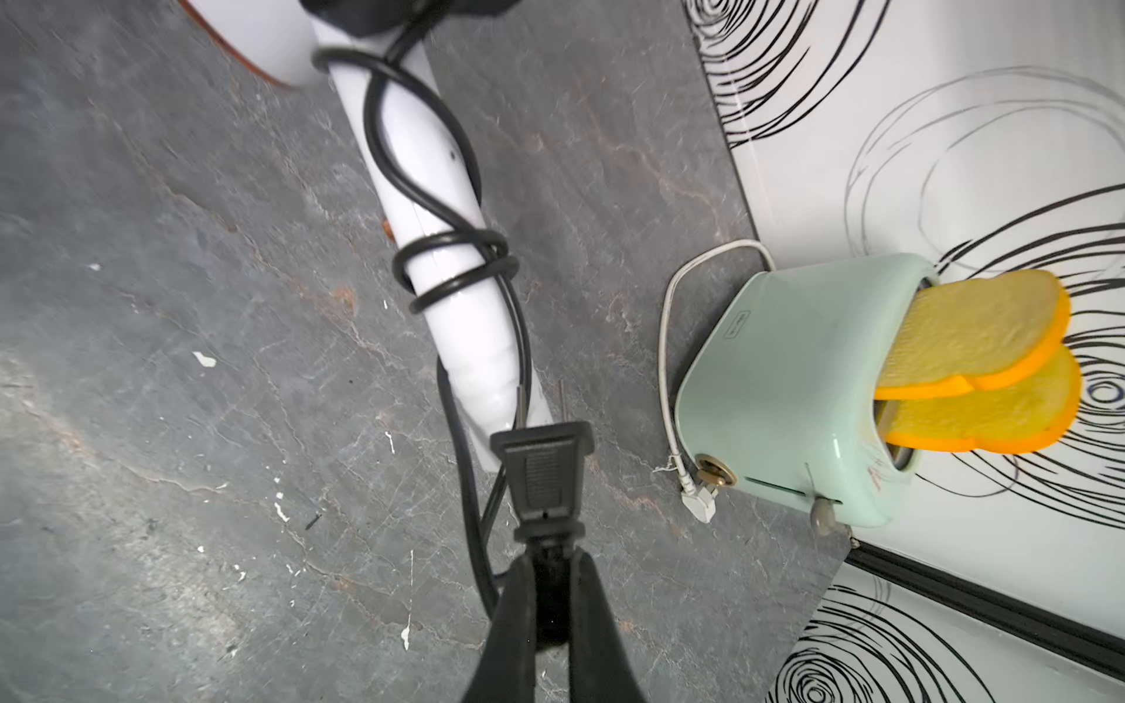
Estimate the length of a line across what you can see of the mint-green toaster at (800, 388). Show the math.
True span ≈ 21.9 cm
Edges: (786, 504), (815, 265)
Span in the image = √((815 - 786)² + (504 - 265)²) = 241 px
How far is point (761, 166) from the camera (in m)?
0.477
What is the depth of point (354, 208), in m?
0.270
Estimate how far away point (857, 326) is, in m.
0.308
